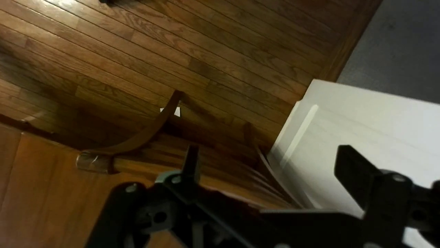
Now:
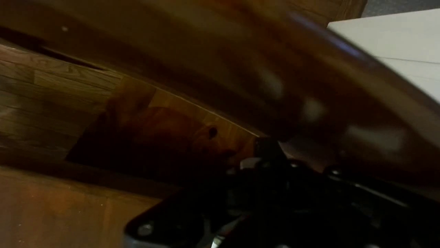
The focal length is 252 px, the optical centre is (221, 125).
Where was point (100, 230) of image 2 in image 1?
hidden
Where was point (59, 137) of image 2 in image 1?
[86, 140]
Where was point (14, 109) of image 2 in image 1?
[54, 113]
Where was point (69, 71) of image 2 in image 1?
[105, 89]
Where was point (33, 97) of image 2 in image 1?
[71, 106]
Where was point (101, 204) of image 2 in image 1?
hidden
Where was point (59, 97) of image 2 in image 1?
[92, 109]
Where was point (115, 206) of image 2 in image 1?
hidden
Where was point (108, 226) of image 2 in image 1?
hidden
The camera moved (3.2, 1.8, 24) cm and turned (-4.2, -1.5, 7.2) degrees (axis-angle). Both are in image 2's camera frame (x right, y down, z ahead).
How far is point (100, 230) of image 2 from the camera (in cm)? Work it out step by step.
Same point in image 1: hidden, so can't triangulate
Estimated depth ≈ 28.3 cm
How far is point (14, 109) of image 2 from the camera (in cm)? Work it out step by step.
Same point in image 1: (54, 113)
Lens distortion: small
With the camera's turn undone = (54, 113) rotated by (4.2, 1.5, -7.2) degrees = (61, 115)
Parallax in x = 61 - 14 = 47 px
Pixels from centre = 61 - 221 = -160 px
Depth = (focal length × move right - pixels from centre × move ahead) / parallax = (252 × 3.2 - (-160) × 24) / 47 = (806.4 - (-3840)) / 47 = 4646.4 / 47 = 98.9 cm
